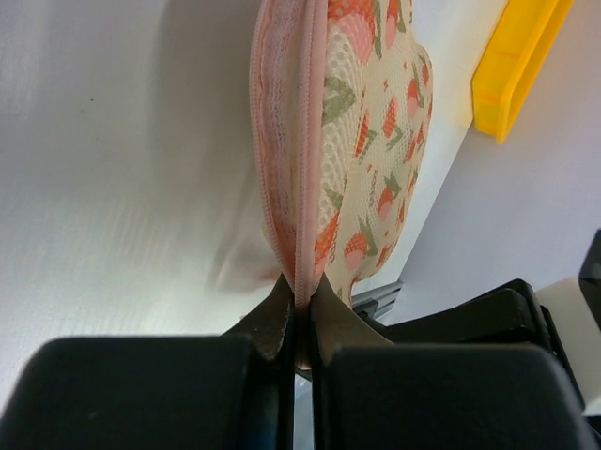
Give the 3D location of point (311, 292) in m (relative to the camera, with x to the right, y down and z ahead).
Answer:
(0.002, 0.020, 0.109)

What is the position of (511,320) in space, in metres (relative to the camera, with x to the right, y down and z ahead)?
(0.093, 0.042, 0.164)

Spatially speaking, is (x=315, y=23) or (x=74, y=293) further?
(x=74, y=293)

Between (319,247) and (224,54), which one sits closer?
(319,247)

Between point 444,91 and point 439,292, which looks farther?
point 439,292

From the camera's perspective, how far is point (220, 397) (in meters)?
0.03

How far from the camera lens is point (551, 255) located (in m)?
0.69

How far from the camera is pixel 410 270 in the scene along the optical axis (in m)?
0.81

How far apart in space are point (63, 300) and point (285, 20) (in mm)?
129

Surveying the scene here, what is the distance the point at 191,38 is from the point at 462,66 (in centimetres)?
44.0

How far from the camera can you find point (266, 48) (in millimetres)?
106

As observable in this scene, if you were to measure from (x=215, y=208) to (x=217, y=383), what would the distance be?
164 millimetres

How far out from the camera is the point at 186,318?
21.0 centimetres

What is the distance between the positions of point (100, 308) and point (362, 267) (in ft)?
0.41

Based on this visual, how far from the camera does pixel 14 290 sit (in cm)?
12.3

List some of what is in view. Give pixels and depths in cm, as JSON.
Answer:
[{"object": "bag", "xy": [371, 131], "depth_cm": 17.0}]

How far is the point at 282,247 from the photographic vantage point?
0.370 ft

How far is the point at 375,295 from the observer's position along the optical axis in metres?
0.61
